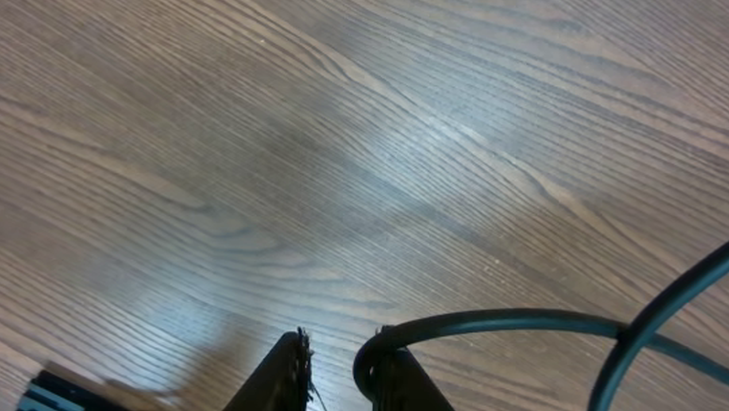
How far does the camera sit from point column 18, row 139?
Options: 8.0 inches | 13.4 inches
13.4 inches
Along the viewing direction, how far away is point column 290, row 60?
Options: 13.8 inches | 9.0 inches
13.8 inches
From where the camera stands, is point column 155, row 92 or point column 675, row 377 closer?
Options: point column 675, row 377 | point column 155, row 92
point column 155, row 92
